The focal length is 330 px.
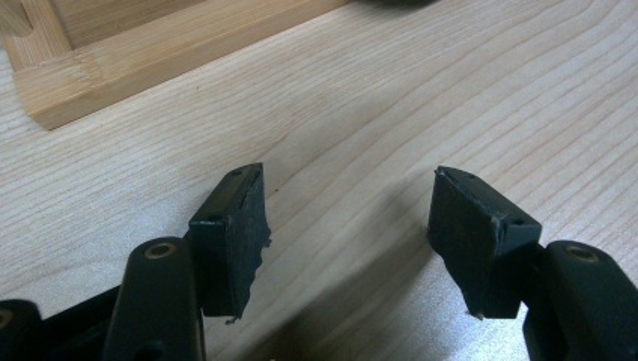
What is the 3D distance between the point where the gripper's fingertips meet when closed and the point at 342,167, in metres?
0.013

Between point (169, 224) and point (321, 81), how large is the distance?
78 millimetres

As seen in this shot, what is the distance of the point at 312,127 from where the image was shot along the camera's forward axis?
0.404ft

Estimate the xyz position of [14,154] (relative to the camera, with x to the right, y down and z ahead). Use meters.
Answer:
(-0.107, -0.009, 0.114)

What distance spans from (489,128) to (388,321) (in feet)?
0.269

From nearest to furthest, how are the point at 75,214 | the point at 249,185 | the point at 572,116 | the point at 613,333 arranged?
1. the point at 613,333
2. the point at 249,185
3. the point at 75,214
4. the point at 572,116

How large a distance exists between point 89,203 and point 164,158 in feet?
0.092

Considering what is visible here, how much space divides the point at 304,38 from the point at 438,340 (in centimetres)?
12.4

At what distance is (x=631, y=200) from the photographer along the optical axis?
0.384 ft

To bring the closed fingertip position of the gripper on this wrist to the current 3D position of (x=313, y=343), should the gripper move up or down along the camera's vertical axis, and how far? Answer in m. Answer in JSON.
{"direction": "down", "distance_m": 0.041}

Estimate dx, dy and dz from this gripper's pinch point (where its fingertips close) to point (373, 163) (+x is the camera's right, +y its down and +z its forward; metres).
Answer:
(0.010, -0.014, 0.005)

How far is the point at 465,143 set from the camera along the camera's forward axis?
123 millimetres

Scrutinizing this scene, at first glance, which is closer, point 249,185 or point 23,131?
point 249,185

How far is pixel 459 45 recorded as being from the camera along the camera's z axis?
0.142m

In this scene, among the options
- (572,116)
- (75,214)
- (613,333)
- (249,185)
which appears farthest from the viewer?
(572,116)

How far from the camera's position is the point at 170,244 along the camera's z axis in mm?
66

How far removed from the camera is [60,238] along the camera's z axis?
104 millimetres

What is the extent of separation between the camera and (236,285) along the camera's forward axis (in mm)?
70

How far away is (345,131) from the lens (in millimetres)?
123

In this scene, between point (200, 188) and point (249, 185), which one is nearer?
point (249, 185)

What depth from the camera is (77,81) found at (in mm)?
114

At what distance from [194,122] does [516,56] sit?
0.137 metres

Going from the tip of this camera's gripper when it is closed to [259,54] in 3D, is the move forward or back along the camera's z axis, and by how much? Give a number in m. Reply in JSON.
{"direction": "forward", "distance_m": 0.022}

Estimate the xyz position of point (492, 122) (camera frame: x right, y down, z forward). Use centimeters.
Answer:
(6.8, -2.3, 12.7)

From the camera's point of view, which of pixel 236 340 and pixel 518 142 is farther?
pixel 518 142

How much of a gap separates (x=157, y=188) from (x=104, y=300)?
0.053 metres

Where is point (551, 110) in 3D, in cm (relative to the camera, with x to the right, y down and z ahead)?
(9.4, -2.8, 13.1)
